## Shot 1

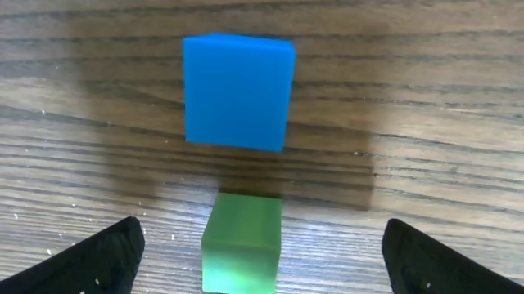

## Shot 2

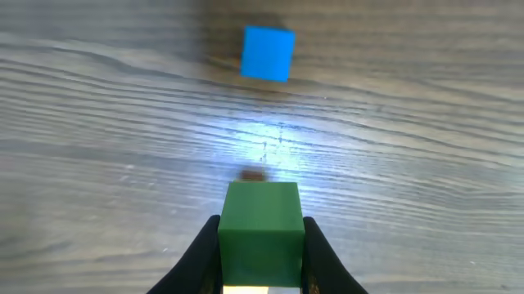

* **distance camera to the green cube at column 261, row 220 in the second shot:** 8 centimetres
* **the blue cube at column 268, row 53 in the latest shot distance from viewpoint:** 14 centimetres
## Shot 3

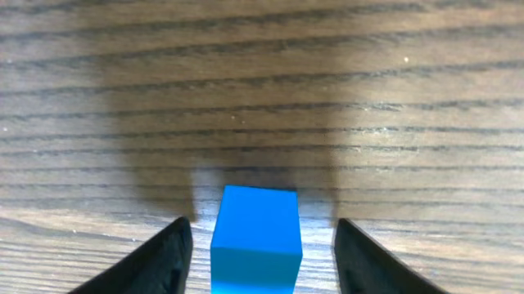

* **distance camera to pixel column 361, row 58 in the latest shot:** 7 centimetres
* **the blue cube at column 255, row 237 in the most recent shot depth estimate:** 8 centimetres
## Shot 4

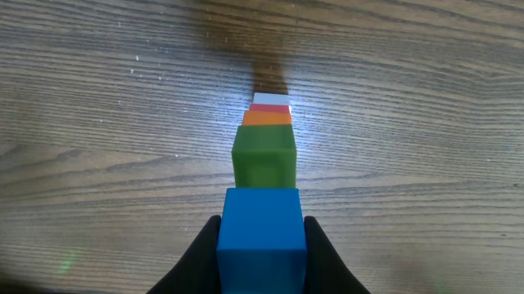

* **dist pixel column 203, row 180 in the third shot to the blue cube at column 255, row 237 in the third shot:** 3 centimetres
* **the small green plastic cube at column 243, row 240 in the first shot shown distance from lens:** 9 centimetres
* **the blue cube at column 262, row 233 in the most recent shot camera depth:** 8 centimetres
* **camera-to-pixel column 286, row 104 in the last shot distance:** 18 centimetres
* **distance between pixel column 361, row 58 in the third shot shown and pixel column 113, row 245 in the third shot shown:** 12 centimetres
